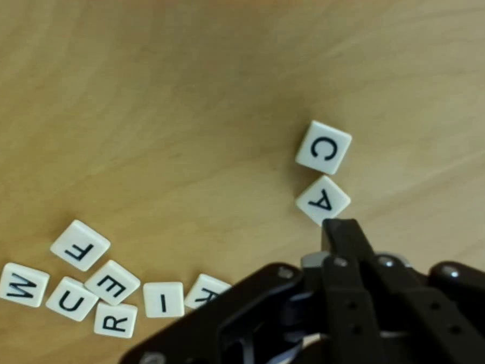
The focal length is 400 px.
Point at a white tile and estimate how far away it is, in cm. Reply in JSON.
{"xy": [81, 246], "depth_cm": 17.4}
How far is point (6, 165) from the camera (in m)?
0.160
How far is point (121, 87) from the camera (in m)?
0.151
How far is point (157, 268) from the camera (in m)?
0.188
